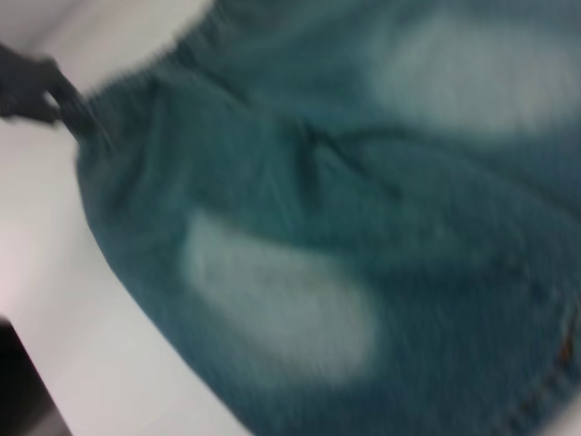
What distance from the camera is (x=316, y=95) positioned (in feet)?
1.474

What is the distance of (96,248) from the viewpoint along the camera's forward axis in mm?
488

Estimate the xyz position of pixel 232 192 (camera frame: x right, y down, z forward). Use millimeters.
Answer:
(-45, -20, 433)

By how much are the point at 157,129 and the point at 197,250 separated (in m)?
0.175

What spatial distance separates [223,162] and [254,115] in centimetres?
5.0

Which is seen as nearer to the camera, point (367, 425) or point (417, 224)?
point (367, 425)

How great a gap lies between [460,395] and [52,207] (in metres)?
0.444

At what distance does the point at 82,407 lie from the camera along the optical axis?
388 mm

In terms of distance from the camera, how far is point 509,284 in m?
0.283

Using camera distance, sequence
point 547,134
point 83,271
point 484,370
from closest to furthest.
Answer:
point 484,370, point 547,134, point 83,271

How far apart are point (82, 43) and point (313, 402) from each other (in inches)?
26.13

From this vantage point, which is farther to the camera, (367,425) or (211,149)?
(211,149)

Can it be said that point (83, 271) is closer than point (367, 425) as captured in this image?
No

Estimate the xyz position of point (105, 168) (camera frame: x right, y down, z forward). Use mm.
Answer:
(-175, -47, 537)

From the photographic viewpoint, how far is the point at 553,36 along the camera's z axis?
0.362 metres

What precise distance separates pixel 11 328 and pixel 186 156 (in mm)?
210

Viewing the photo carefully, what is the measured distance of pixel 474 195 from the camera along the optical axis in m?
0.321

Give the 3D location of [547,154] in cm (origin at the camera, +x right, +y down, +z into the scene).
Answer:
(14.3, -3.6, 31.6)

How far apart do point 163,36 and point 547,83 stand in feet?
1.535

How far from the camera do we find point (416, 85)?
404 millimetres

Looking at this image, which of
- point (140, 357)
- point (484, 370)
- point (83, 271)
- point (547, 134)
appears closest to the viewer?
point (484, 370)

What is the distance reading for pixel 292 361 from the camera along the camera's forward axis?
0.318 meters

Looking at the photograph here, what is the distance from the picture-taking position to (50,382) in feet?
1.377
